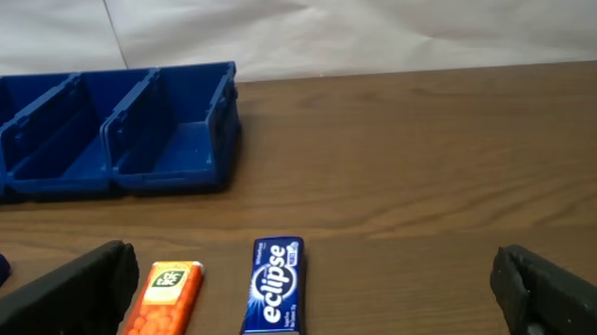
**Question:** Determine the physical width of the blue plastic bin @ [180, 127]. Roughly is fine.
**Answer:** 14 centimeters

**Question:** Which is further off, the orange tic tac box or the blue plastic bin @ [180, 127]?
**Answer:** the blue plastic bin

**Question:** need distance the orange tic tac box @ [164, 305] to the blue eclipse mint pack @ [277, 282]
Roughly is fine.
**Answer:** 8 centimeters

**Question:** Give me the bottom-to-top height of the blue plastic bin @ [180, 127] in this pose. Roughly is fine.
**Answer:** 8 centimeters

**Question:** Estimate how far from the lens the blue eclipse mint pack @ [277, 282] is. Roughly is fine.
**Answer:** 26 centimeters

